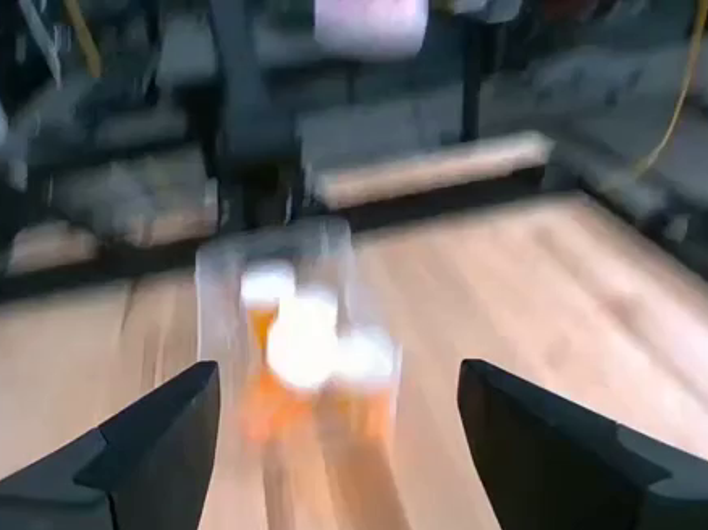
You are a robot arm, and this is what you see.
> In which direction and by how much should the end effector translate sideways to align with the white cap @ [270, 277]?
Left 1.3 inches.
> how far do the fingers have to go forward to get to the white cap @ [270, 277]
Around 12.8 inches.
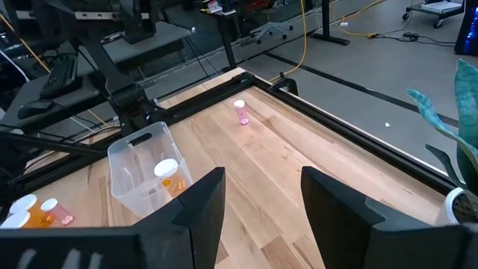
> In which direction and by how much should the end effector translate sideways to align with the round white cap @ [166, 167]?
Left 6.2 inches.
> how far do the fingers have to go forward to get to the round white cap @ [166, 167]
Around 12.2 inches.
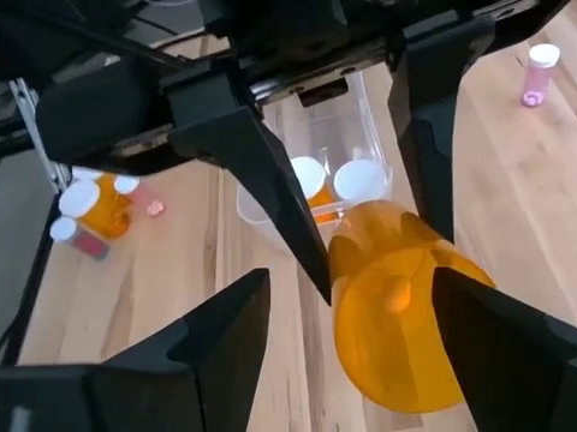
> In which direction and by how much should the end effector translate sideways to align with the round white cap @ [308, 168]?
Left 0.9 inches.
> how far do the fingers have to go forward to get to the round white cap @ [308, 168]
Around 10.1 inches.
